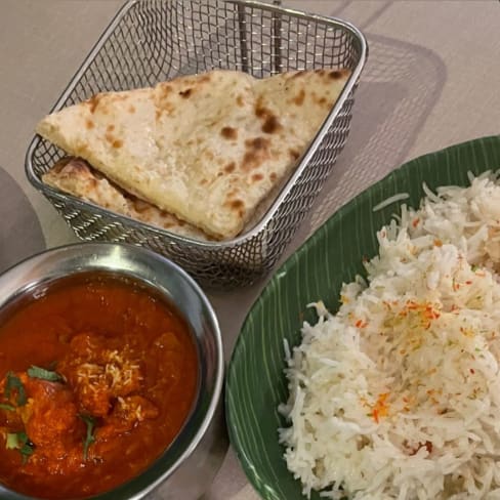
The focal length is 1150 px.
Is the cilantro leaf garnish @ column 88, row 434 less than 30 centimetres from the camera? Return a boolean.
False
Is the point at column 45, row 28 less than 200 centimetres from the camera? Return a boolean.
True
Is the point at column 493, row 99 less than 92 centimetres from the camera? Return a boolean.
True
